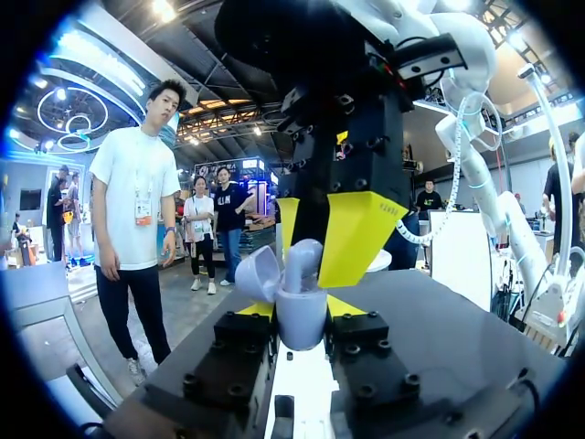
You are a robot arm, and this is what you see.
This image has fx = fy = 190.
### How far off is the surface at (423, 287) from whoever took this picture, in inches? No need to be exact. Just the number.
19

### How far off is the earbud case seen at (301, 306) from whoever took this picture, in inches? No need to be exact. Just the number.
3

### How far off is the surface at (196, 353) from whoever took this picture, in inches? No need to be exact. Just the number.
9

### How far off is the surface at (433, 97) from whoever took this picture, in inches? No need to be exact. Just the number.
102

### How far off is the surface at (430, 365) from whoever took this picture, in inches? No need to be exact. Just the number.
7

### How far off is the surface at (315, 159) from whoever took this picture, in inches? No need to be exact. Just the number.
4

